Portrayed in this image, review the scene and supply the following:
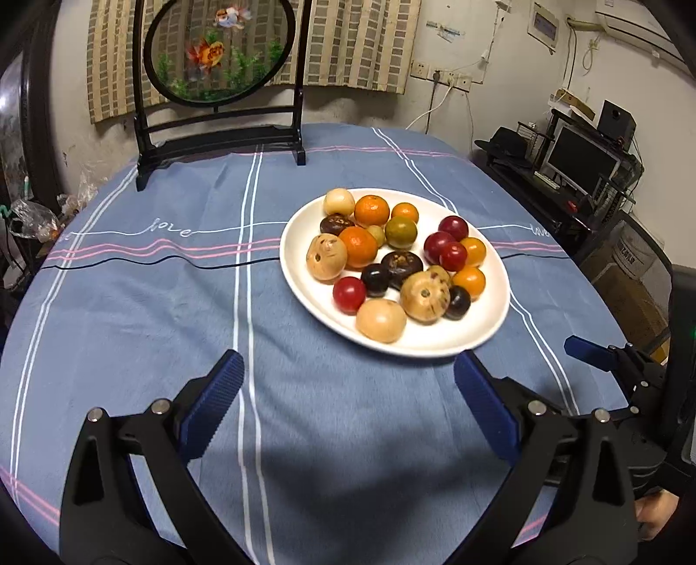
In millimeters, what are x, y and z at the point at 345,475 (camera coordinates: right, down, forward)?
(-2, 139, 149)

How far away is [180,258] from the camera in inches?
10.10

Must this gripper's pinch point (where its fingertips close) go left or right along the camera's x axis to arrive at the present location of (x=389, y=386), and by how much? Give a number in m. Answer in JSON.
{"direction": "right", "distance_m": 0.034}

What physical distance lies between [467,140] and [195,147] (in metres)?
1.32

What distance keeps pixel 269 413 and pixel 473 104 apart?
1526mm

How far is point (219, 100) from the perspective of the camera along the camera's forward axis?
397 mm

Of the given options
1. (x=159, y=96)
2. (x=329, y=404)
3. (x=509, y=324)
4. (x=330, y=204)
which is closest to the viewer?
(x=329, y=404)

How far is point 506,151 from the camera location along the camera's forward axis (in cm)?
103.3

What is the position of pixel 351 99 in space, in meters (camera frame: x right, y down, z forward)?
(0.015, -0.788, 1.007)

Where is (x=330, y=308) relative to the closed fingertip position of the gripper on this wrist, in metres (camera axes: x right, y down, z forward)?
(-0.015, -0.006, 0.112)

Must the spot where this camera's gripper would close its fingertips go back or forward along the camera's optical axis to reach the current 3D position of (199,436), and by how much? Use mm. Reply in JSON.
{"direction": "back", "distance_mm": 66}

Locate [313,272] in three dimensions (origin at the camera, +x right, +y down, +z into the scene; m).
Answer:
(-0.033, -0.004, 0.256)

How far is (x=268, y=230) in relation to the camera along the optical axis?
1.059 feet

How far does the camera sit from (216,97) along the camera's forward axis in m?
0.39

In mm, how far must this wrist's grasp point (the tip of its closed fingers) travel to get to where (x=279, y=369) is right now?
97

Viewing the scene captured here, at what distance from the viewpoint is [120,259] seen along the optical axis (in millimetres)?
246

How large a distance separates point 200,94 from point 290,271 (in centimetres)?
44.4

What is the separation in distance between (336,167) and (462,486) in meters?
0.51

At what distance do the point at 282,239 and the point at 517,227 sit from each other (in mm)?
388

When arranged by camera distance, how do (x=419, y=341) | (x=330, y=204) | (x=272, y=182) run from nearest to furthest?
(x=419, y=341), (x=330, y=204), (x=272, y=182)

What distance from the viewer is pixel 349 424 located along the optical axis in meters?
0.18

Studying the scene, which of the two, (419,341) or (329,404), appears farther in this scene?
(419,341)

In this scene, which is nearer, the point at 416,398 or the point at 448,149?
the point at 416,398

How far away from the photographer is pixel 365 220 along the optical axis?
0.32m

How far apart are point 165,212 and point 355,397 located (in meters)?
0.38

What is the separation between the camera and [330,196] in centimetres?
31.6

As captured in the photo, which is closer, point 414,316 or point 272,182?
point 414,316
